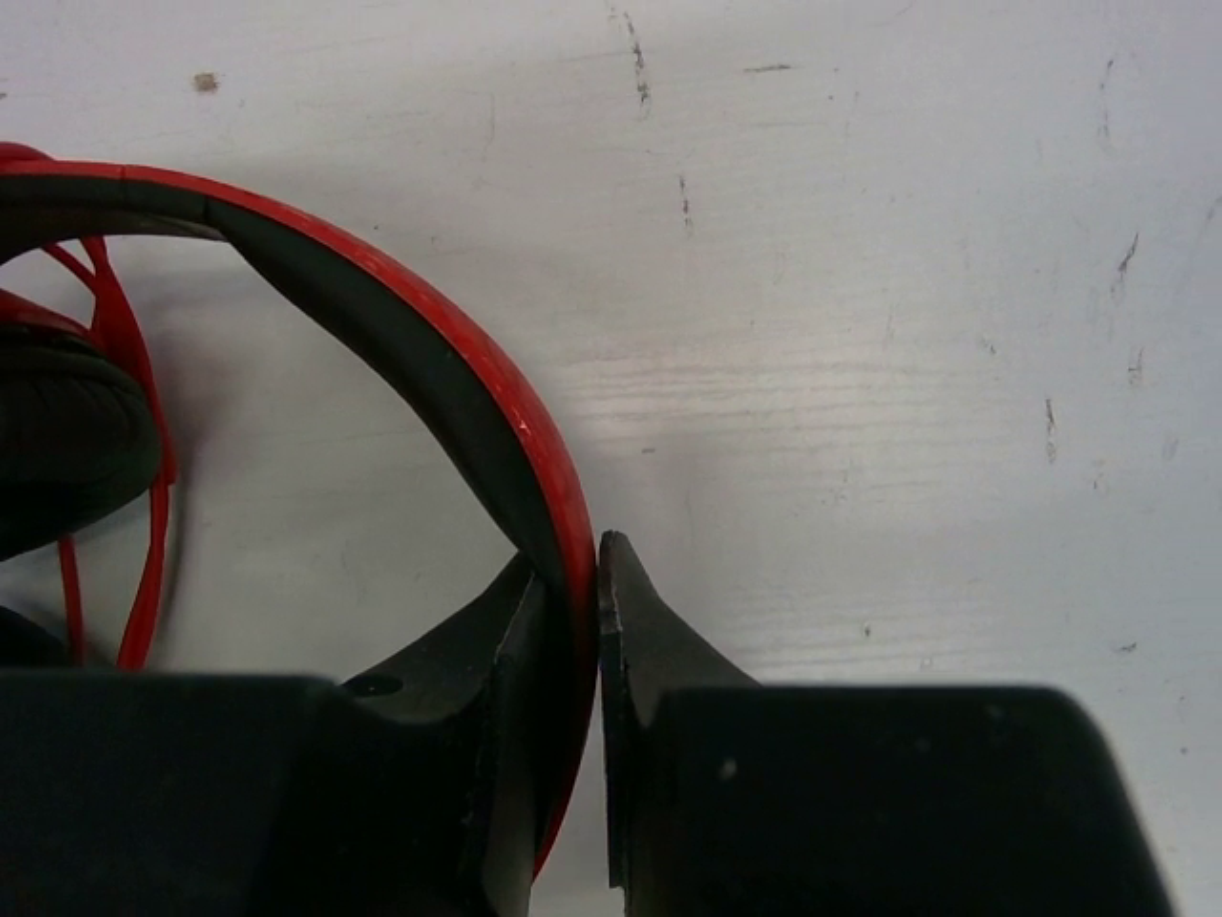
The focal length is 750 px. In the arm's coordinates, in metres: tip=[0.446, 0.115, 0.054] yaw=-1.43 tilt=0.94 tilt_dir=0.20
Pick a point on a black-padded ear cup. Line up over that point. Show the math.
Black-padded ear cup: at (79, 428)
Where the gripper would land: (579, 552)
Offset right in the image: about -0.093 m
Offset up in the image: about 0.022 m
Image right, in the arm's axes = (cos(yaw), sin(yaw)) = (cos(-1.43), sin(-1.43)) = (0.140, -0.990)
Image up, in the arm's axes = (-sin(yaw), cos(yaw)) = (0.990, 0.140)
Move = offset right * image right + offset up * image up = -0.093 * (0.140, -0.990) + 0.022 * (0.990, 0.140) = (0.009, 0.095) m
New position = tip + move = (0.446, 0.115) + (0.009, 0.095) = (0.455, 0.210) m
Length of the move = sqrt(0.009^2 + 0.095^2) = 0.095 m
Lined up before the move (within 0.02 m)? 0.095 >= 0.02, so no
